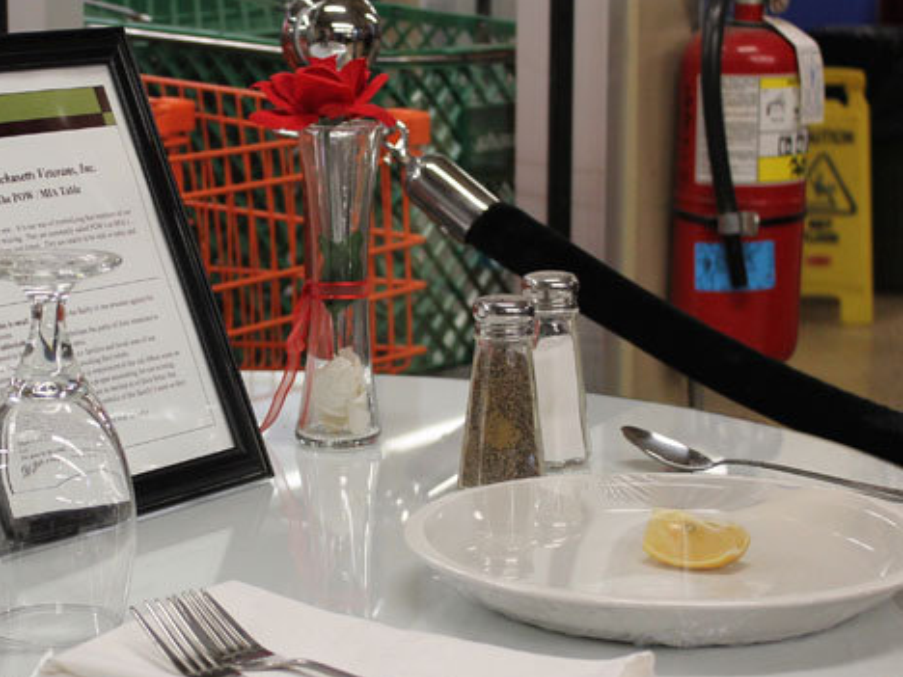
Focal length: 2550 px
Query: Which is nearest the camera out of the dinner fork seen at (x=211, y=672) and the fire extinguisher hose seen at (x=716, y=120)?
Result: dinner fork
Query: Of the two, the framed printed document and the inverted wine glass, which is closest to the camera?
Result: inverted wine glass
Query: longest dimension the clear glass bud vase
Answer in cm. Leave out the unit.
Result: 20
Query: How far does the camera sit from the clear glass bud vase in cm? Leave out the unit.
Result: 157
